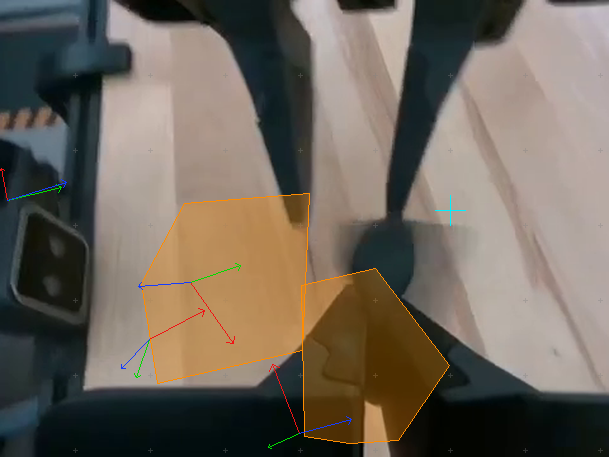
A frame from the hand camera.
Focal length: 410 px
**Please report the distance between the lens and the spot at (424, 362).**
about 6.5 centimetres

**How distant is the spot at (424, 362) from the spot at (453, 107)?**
about 22.4 centimetres

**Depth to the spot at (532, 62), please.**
about 26.6 centimetres

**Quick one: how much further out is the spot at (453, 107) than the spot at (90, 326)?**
about 4.8 centimetres

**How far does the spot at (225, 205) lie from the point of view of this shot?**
about 23.0 centimetres

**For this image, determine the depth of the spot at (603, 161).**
about 22.8 centimetres

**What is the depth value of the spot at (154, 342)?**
about 19.9 centimetres

